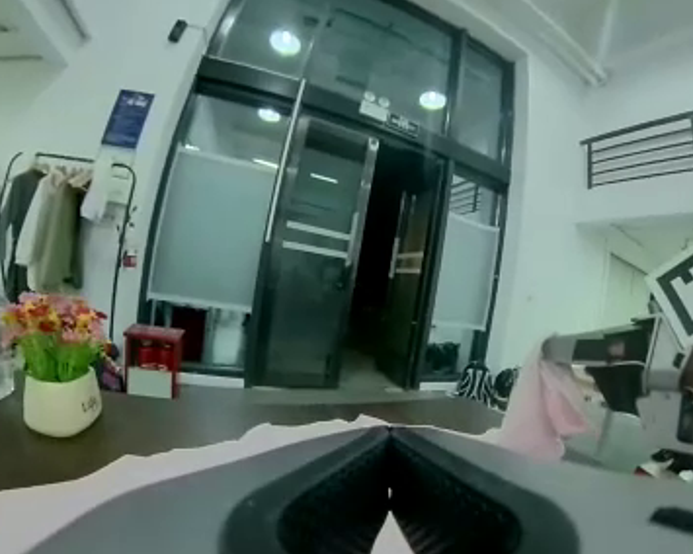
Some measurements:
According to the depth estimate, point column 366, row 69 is 2.73 meters from the camera.
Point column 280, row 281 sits 2.50 meters from the camera.
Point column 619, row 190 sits 2.69 meters from the camera.
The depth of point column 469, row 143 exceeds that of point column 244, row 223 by 0.73 meters.
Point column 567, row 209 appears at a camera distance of 3.20 meters.
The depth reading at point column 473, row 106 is 3.17 meters.
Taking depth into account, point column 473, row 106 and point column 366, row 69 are 1.44 meters apart.
